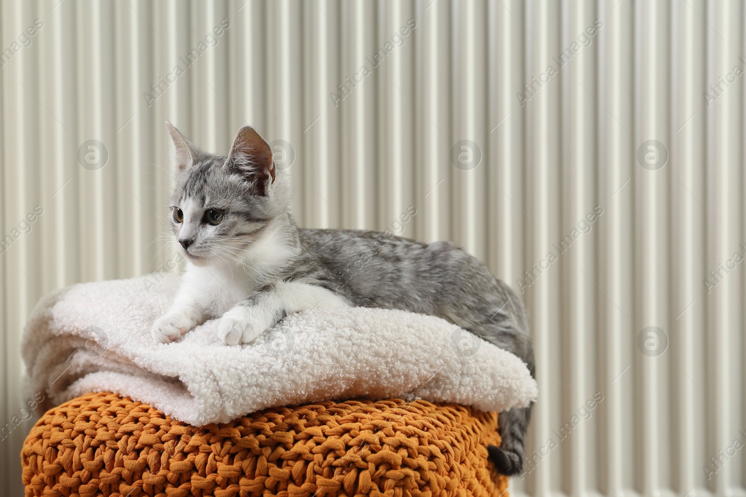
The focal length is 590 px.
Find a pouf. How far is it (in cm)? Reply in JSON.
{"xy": [263, 452], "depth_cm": 42.8}
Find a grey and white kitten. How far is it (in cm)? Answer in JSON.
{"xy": [316, 266], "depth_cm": 58.0}
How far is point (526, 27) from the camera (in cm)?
80.5
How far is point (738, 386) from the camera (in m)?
0.805
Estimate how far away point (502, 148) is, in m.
0.809
